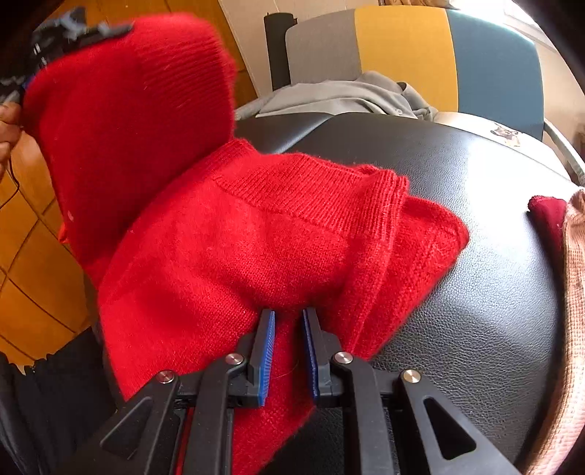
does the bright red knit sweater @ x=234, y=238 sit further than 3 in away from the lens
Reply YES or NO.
YES
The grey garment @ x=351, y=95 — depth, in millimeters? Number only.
555
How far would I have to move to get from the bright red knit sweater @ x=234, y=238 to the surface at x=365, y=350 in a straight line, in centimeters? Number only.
9.4
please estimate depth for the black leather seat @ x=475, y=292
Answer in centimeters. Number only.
11.1
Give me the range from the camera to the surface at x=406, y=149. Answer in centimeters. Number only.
23.5
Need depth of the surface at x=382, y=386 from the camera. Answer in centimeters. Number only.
6.4
